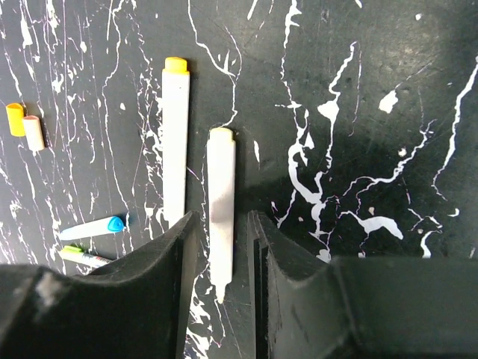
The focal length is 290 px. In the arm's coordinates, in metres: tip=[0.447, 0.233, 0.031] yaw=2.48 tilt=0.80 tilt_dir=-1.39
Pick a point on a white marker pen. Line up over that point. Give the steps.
White marker pen: at (221, 145)
Going straight down, the gripper lands at: (230, 211)
Gap right in the picture ≈ -0.003 m
Gap up in the picture ≈ 0.035 m
Picture right, in the arm's axes = (cos(yaw), sin(yaw)) = (cos(2.48), sin(2.48)) = (-0.789, 0.614)
Picture up, in the arm's axes = (-sin(yaw), cos(yaw)) = (-0.614, -0.789)
Move = gap right × picture right + gap up × picture up = -0.003 × (-0.789, 0.614) + 0.035 × (-0.614, -0.789) = (-0.019, -0.029) m
New position = tip + move = (0.447, 0.233) + (-0.019, -0.029) = (0.428, 0.204) m
Distance to move = √((-0.019)² + (-0.029)²) = 0.035 m
Lined up before moving (within 0.02 m)? 0.035 ≥ 0.02, so no
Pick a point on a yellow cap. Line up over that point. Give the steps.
Yellow cap: at (13, 108)
Going straight down, the gripper lands at: (230, 211)
Gap right in the picture ≈ -0.250 m
Gap up in the picture ≈ 0.031 m
Picture right, in the arm's axes = (cos(yaw), sin(yaw)) = (cos(2.48), sin(2.48)) = (-0.789, 0.614)
Picture up, in the arm's axes = (-sin(yaw), cos(yaw)) = (-0.614, -0.789)
Move = gap right × picture right + gap up × picture up = -0.250 × (-0.789, 0.614) + 0.031 × (-0.614, -0.789) = (0.178, -0.178) m
New position = tip + move = (0.447, 0.233) + (0.178, -0.178) = (0.625, 0.055) m
Distance to move = √(0.178² + (-0.178)²) = 0.252 m
Lined up before moving (within 0.02 m)? 0.252 ≥ 0.02, so no
